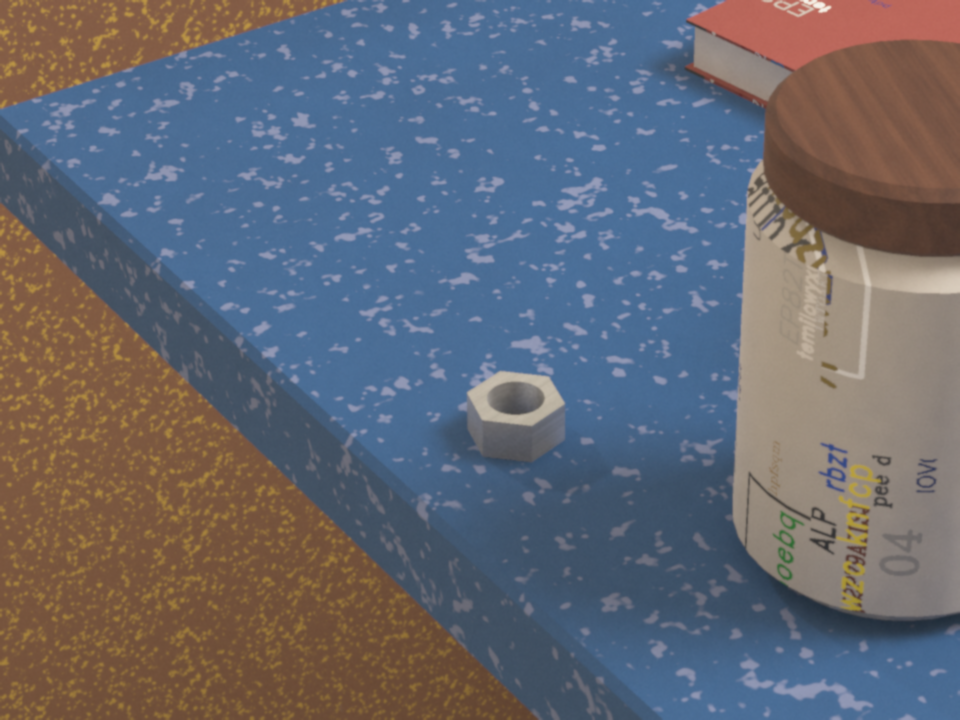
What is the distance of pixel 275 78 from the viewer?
780 millimetres

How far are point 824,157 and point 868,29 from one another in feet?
0.78

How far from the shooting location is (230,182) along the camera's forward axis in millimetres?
735

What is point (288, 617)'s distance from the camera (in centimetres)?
135.2

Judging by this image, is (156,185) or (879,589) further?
(156,185)

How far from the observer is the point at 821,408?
55.9cm

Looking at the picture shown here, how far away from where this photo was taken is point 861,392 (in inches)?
21.72

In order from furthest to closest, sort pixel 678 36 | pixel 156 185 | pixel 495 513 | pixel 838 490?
pixel 678 36, pixel 156 185, pixel 495 513, pixel 838 490

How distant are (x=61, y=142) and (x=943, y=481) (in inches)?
11.39

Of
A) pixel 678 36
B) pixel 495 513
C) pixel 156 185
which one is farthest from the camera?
pixel 678 36

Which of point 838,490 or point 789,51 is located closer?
point 838,490

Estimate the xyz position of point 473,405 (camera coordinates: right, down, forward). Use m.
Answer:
(-0.001, 0.010, 0.635)

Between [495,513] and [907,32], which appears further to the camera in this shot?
[907,32]

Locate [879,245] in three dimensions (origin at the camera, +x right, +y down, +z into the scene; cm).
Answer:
(7.5, -2.1, 53.5)

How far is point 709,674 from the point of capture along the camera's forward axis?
57.5 centimetres

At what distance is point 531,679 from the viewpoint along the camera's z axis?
0.60m

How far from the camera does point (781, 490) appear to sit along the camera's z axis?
57.7 centimetres

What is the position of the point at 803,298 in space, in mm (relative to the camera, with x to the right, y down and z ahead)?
(62, -12, 549)

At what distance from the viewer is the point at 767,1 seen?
781 millimetres

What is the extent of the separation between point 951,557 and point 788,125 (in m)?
0.09

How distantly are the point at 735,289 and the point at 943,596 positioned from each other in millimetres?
135

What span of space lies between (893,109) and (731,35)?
8.52 inches

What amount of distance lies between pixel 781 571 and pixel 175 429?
2.283ft
